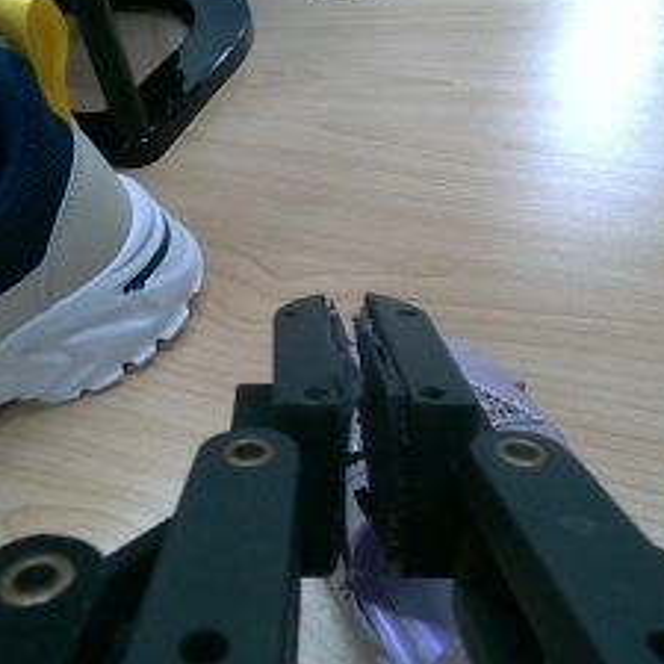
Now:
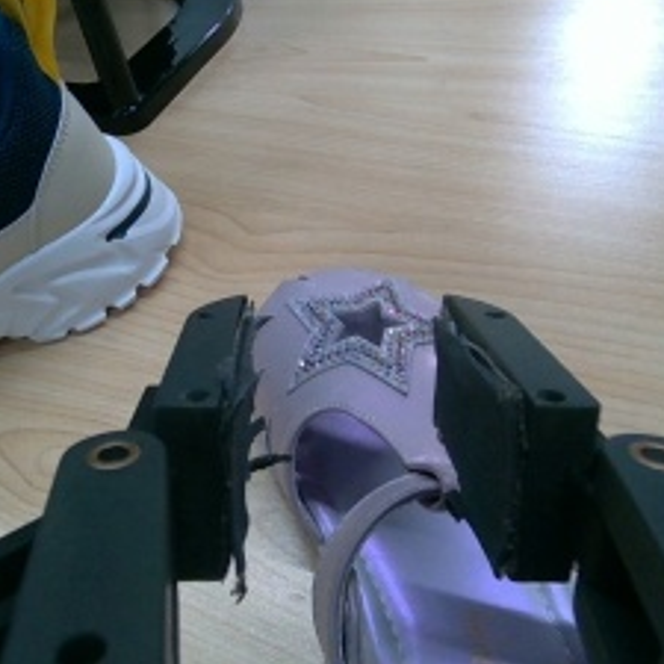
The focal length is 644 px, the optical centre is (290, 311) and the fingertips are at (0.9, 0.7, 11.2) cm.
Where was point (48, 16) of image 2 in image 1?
[59, 52]
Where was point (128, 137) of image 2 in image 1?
[139, 170]
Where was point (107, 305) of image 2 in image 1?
[124, 362]
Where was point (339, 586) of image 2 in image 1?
out of view
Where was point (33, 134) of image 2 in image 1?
[45, 183]
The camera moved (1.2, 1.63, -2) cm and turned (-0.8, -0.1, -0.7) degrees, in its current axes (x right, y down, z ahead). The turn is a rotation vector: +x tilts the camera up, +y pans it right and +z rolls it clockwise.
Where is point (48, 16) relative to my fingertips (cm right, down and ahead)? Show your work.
Match in image 1: (59, 52)
Lens distortion: small
With the camera's turn undone = (59, 52) rotated by (0.8, 0.1, 0.7) degrees = (62, 39)
Shift in y = 39 - 16 = 23 px
Pixels from centre = 39 - 311 = -272 px
Depth = (focal length * move down - pixels from centre * move ahead) / shift = (644 * 1.63 - (-272) * (-2)) / 23 = (1049.72 - 544) / 23 = 505.72 / 23 = 22.0 cm
Right of the camera = (x - centre x) * depth / focal length = (48 - 290) * 22.0 / 644 = -8.3 cm
Down from the camera = (y - centre y) * depth / focal length = (16 - 311) * 22.0 / 644 = -10.1 cm
Offset = (right, down, depth) - fingertips = (-8.3, -10.1, 22.0) - (0.9, 0.7, 11.2) = (-9.2, -10.8, 10.8) cm
Between the fingers? no
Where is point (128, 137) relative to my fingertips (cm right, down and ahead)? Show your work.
Match in image 1: (139, 170)
Lens distortion: small
With the camera's turn undone = (139, 170) rotated by (0.8, 0.1, 0.7) degrees = (141, 159)
Shift in y = 159 - 137 = 22 px
Pixels from centre = 159 - 311 = -152 px
Depth = (focal length * move down - pixels from centre * move ahead) / shift = (644 * 1.63 - (-152) * (-2)) / 22 = (1049.72 - 304) / 22 = 745.72 / 22 = 33.9 cm
Right of the camera = (x - centre x) * depth / focal length = (128 - 290) * 33.9 / 644 = -8.5 cm
Down from the camera = (y - centre y) * depth / focal length = (137 - 311) * 33.9 / 644 = -9.2 cm
Offset = (right, down, depth) - fingertips = (-8.5, -9.2, 33.9) - (0.9, 0.7, 11.2) = (-9.4, -9.9, 22.7) cm
Between the fingers? no
